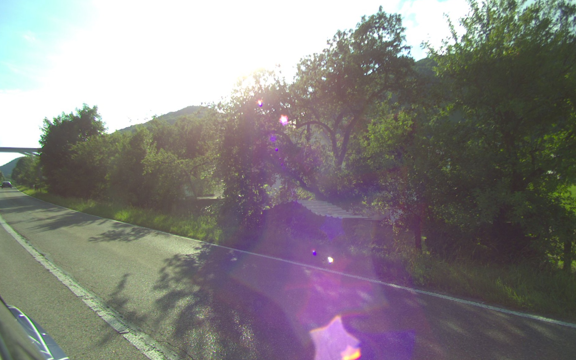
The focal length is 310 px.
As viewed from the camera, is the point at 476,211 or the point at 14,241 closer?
the point at 476,211

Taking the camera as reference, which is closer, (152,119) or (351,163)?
(351,163)

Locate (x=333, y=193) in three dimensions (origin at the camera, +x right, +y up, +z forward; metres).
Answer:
(1.57, -0.44, 10.93)

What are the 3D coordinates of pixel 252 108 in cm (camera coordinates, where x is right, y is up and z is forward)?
(-109, 213, 961)

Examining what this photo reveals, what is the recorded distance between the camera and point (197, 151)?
2176 centimetres

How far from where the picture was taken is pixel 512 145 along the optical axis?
5.71 metres

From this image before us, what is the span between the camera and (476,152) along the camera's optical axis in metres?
5.65

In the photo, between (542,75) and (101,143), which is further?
(101,143)

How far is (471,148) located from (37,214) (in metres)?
17.4

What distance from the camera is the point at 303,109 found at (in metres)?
11.8

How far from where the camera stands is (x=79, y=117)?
99.2 feet

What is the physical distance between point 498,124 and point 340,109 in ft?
17.6

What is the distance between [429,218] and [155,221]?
27.8ft

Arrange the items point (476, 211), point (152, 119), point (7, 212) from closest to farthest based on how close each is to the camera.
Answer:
point (476, 211)
point (7, 212)
point (152, 119)

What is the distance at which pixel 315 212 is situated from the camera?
9.29 metres

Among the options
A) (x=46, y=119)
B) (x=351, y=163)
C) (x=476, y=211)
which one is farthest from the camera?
(x=46, y=119)

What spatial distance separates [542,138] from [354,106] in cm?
512

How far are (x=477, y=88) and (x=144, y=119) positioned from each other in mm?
25781

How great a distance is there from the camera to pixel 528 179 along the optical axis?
221 inches

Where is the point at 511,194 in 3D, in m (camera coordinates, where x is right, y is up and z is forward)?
(3.13, -0.20, 4.42)

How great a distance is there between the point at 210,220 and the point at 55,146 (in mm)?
24393

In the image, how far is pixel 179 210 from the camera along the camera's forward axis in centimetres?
1572

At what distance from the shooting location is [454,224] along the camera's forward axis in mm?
6246
